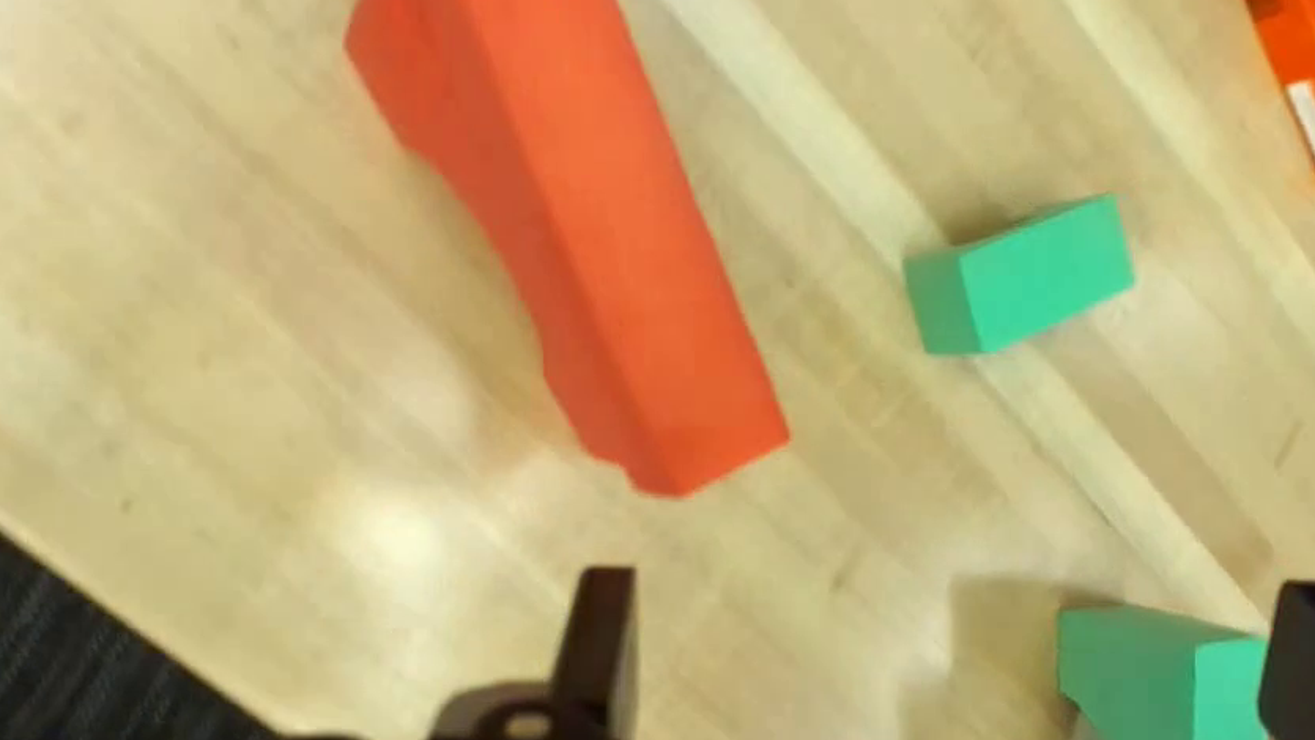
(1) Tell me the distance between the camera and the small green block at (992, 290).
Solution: 41.8 cm.
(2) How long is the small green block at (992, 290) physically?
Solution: 8.4 cm.
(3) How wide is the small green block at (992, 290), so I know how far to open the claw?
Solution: 3.9 cm.
